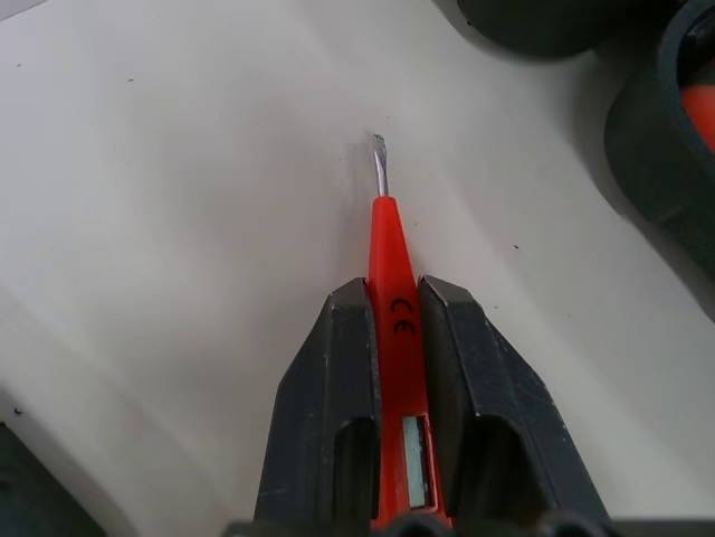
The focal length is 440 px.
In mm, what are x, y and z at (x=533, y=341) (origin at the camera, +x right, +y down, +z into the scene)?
(42, 17, 106)

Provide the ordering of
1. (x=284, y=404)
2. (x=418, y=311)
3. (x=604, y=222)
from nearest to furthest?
(x=284, y=404)
(x=418, y=311)
(x=604, y=222)

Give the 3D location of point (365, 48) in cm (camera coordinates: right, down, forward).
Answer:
(0.2, -6.4, 12.6)

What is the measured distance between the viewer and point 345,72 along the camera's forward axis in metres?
0.125

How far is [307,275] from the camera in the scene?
110mm

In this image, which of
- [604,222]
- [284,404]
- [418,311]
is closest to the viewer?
[284,404]

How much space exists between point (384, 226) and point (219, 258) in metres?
0.043

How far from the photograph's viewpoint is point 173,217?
115 mm

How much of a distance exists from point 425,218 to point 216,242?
5.4cm

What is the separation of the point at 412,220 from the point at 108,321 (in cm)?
8.0

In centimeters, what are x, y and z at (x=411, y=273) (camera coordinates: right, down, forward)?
(1.2, 0.1, 9.6)

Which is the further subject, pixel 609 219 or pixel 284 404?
pixel 609 219

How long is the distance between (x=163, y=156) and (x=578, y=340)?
0.117m

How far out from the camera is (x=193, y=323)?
10.7 cm

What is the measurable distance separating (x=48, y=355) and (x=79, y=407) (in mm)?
16

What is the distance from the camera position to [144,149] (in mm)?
120

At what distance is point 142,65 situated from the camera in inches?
4.99

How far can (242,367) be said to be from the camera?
104 millimetres

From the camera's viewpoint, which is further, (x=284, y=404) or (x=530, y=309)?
(x=530, y=309)

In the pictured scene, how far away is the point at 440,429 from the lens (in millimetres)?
76

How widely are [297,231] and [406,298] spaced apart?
36 mm

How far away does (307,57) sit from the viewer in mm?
126
